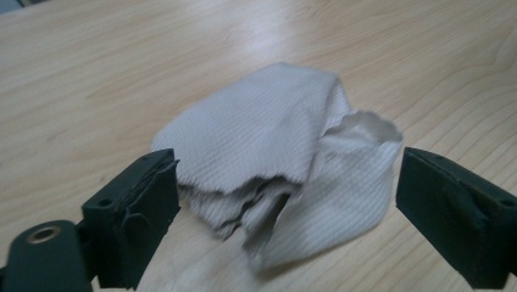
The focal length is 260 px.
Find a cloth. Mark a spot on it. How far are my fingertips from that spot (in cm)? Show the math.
Where the fingertips would meet: pixel (282, 161), depth ≈ 11.2 cm
Cloth: pixel (285, 155), depth ≈ 12.8 cm
Ahead = object depth - fingertip depth = 12.8 - 11.2 = 1.6 cm
Right of the fingertips ≈ 0.3 cm
Down from the fingertips ≈ -0.2 cm
Total distance = sqrt(ahead^2 + right^2 + down^2) = sqrt(1.6^2 + 0.3^2 + (-0.2)^2) = 1.6 cm
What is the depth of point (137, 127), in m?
0.187
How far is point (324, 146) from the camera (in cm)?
15.4
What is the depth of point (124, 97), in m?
0.204
